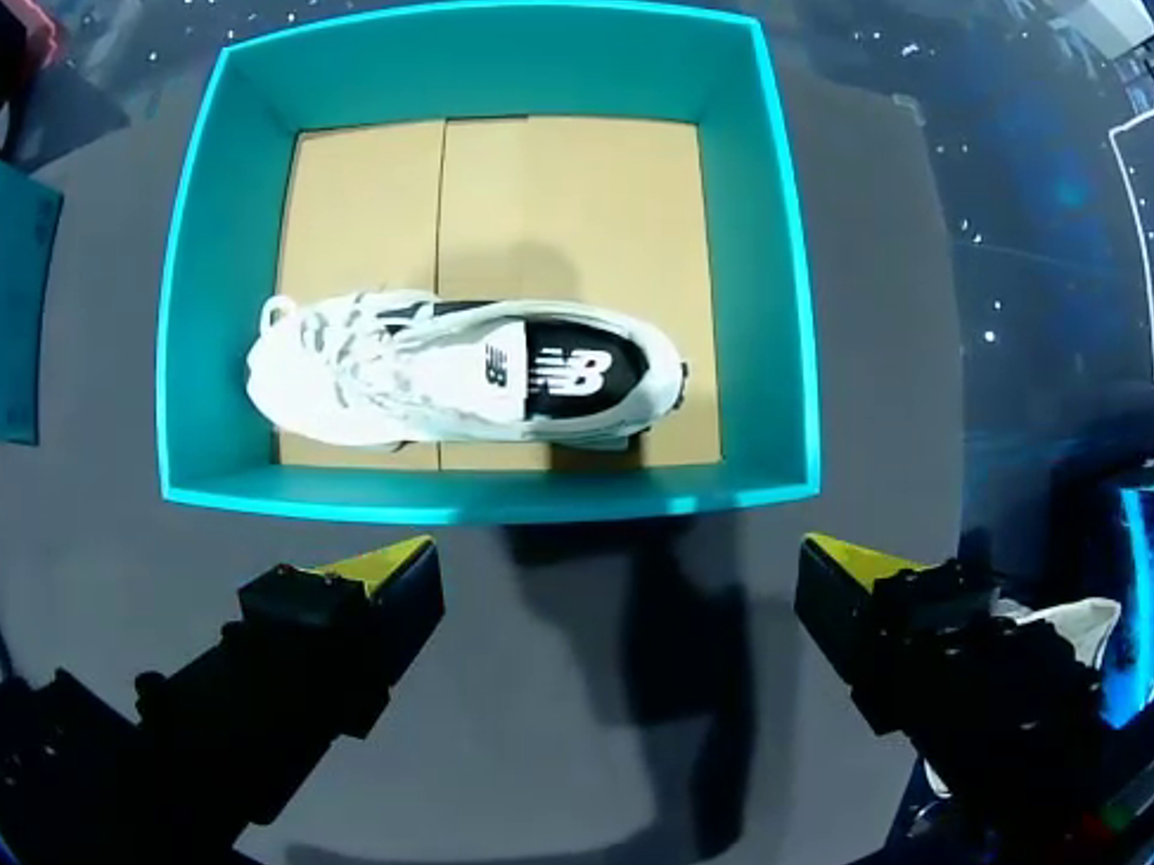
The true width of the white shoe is 76 mm.
